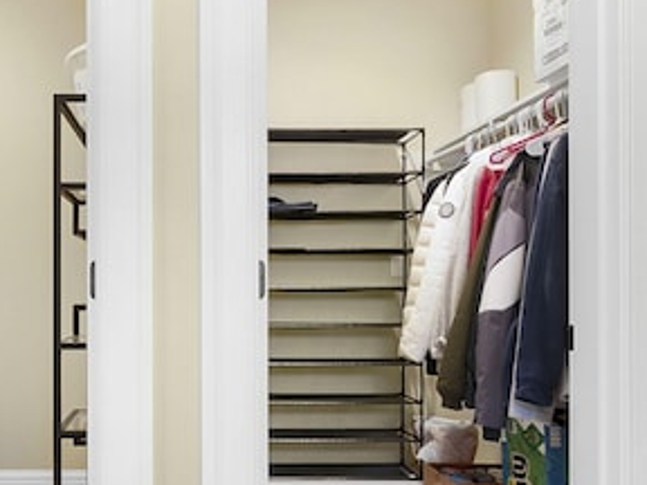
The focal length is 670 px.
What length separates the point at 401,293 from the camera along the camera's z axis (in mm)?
3506

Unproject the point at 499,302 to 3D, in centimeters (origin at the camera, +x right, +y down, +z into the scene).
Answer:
(49, 18, 206)

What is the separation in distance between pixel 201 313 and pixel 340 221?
2.23 m

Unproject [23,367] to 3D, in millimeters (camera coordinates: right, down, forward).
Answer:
(-1461, 603, 3029)

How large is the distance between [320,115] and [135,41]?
223 cm

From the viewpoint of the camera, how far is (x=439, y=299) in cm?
246

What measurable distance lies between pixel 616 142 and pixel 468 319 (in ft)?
2.89

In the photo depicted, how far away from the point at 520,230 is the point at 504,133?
0.66 m

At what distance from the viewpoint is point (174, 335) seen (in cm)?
131

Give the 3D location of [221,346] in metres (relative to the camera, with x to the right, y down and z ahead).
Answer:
(-0.21, 0.21, 1.31)

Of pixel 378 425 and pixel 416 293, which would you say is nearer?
pixel 416 293

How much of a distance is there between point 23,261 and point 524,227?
224 centimetres

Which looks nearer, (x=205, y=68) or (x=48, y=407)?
(x=205, y=68)

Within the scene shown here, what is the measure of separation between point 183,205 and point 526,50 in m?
2.41

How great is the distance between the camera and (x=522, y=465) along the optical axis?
243cm

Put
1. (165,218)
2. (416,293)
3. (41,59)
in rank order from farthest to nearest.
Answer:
(41,59) > (416,293) > (165,218)

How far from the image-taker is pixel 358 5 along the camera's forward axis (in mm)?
3569

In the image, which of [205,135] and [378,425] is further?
[378,425]

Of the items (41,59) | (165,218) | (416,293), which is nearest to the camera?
(165,218)

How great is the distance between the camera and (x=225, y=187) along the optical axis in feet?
4.36

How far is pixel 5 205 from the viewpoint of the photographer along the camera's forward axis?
3077mm

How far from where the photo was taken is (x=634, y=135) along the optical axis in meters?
1.48

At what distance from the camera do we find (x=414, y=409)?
3.42 m
